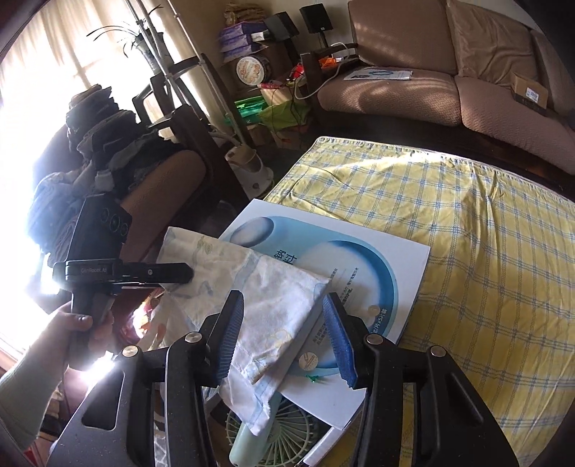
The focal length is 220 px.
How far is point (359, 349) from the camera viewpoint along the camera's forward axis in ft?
0.238

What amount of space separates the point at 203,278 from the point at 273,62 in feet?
5.279

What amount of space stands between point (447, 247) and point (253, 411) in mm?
246

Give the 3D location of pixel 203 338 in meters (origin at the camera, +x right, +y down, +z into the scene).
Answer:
(-0.031, 0.039, 0.076)

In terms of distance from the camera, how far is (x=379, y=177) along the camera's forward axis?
32.0 cm

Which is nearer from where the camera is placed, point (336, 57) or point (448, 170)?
point (448, 170)

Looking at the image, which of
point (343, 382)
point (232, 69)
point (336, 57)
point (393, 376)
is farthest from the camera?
point (232, 69)

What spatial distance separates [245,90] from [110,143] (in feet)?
3.735

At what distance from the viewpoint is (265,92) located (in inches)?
43.18

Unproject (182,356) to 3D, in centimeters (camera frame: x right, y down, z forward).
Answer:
(-3.5, 4.1, 6.3)

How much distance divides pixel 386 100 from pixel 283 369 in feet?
2.899

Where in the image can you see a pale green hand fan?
(266,431)

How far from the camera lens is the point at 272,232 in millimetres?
198

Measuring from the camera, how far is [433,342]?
148mm

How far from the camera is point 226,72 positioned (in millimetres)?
1286

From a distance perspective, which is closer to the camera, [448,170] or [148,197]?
[448,170]

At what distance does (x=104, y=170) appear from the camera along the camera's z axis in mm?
591

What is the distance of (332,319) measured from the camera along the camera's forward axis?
97 millimetres

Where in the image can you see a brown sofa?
(449, 79)
